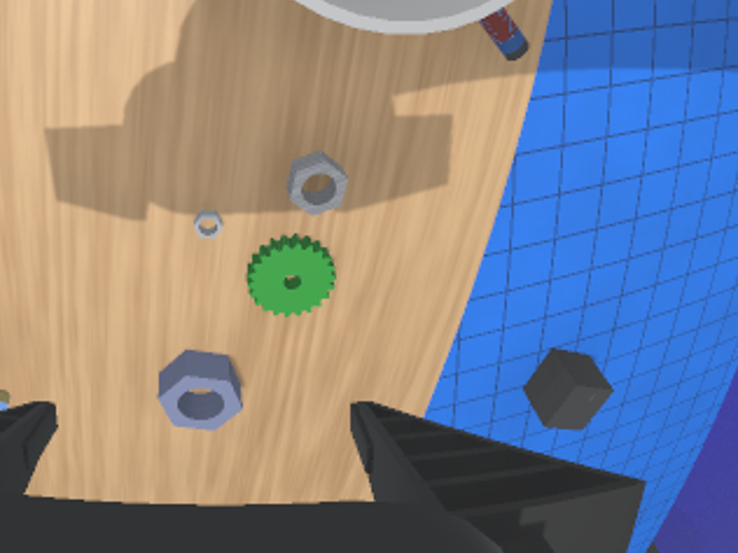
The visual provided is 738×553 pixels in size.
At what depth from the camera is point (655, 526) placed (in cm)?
51.0

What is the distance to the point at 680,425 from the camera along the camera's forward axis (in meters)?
0.41

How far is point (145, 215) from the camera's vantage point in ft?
0.74

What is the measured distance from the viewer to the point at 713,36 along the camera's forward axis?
24.5 centimetres

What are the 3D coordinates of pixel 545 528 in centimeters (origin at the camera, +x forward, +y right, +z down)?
(8.6, 2.6, 3.6)

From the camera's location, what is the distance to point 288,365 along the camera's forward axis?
0.28 meters

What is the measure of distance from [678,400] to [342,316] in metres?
0.26

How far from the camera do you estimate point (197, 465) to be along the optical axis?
1.021 ft

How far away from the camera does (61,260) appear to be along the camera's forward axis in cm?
22.6

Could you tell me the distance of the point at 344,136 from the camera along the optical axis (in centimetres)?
22.6

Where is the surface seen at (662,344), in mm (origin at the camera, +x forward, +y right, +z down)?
(351, 174, 44)
